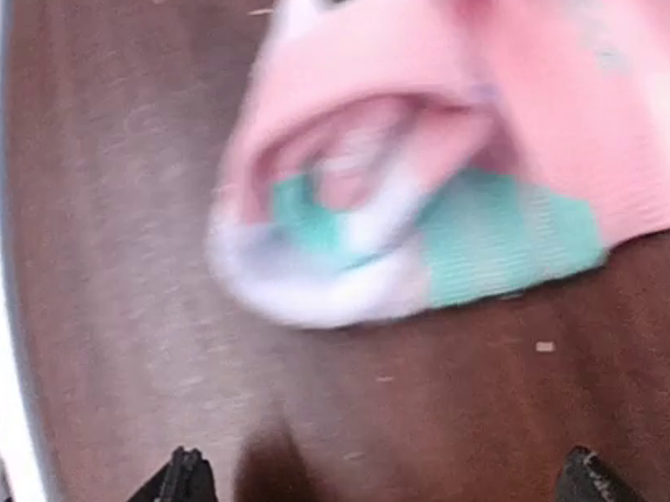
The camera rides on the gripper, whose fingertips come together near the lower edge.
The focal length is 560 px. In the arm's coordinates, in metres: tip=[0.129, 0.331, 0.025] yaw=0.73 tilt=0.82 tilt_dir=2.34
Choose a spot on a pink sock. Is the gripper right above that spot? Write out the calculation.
Pink sock: pixel (613, 79)
Spot straight below the gripper: (385, 473)
Offset right in the image ≈ 0.060 m
Offset up in the image ≈ 0.089 m
Image right, in the arm's axes = (cos(yaw), sin(yaw)) = (cos(0.73), sin(0.73)) = (0.745, 0.667)
Image up, in the arm's axes = (-sin(yaw), cos(yaw)) = (-0.667, 0.745)
Move = offset right × image right + offset up × image up = 0.060 × (0.745, 0.667) + 0.089 × (-0.667, 0.745) = (-0.015, 0.106) m
New position = tip + move = (0.129, 0.331) + (-0.015, 0.106) = (0.114, 0.437) m
Length of the move = √((-0.015)² + 0.106²) = 0.107 m
Lined up (within 0.02 m)? 0.107 ≥ 0.02, so no
